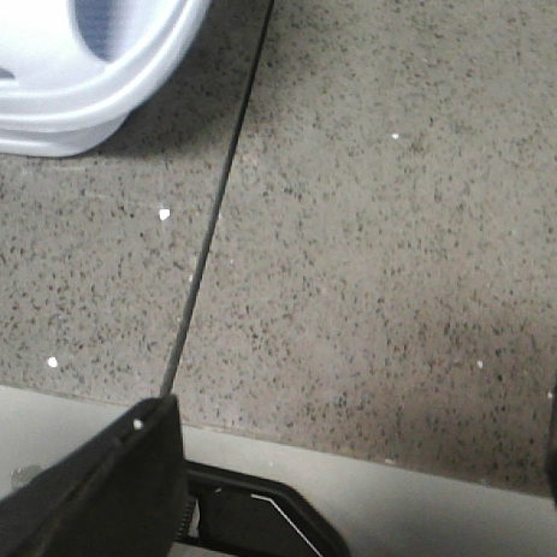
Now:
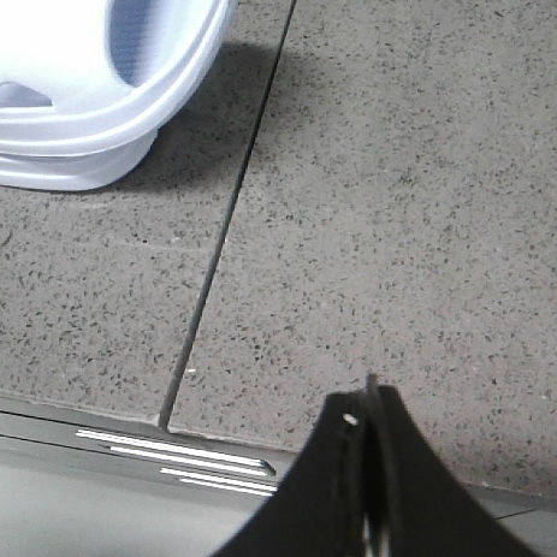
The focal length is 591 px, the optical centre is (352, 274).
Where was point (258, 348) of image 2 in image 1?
[255, 337]
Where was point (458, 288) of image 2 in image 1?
[468, 275]
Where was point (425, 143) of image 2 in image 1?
[440, 103]
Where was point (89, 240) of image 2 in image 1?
[72, 212]
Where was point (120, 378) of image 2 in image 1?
[114, 366]
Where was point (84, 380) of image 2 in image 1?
[77, 368]
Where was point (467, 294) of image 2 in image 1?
[477, 282]
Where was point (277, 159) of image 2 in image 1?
[274, 120]
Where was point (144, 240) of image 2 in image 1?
[132, 213]
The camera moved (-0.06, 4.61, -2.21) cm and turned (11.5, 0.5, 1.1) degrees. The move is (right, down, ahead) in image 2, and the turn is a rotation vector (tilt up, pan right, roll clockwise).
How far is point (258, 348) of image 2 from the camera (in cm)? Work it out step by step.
Match in image 1: (255, 337)
Lens distortion: small
With the camera's turn undone = (255, 337) rotated by (-11.5, -0.5, -1.1) degrees = (248, 464)
Parallax in y = 464 - 348 = 116 px
Pixels from centre = 464 - 274 = 190 px
Depth = (focal length · move down - pixels from centre · move ahead) / parallax = (591 · 4.61 - 190 · (-2.21)) / 116 = (2724.51 - (-419.9)) / 116 = 3144.41 / 116 = 27.1 cm
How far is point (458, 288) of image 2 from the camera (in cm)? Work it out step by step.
Match in image 1: (468, 275)
Lens distortion: small
With the camera's turn undone = (468, 275) rotated by (-11.5, -0.5, -1.1) degrees = (466, 393)
Parallax in y = 393 - 288 = 105 px
Pixels from centre = 393 - 274 = 119 px
Depth = (focal length · move down - pixels from centre · move ahead) / parallax = (591 · 4.61 - 119 · (-2.21)) / 105 = (2724.51 - (-262.99)) / 105 = 2987.5 / 105 = 28.5 cm
